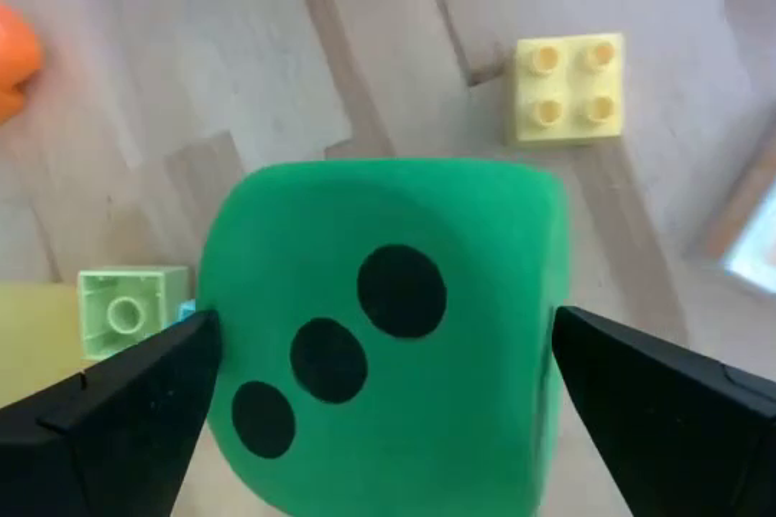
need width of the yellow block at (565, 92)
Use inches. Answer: 1.3 in.
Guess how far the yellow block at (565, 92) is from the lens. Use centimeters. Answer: 14.3 cm.
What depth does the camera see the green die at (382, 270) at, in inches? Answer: 3.5 in.
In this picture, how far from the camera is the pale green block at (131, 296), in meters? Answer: 0.163 m.
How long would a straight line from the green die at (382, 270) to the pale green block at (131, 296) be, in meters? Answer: 0.112 m.
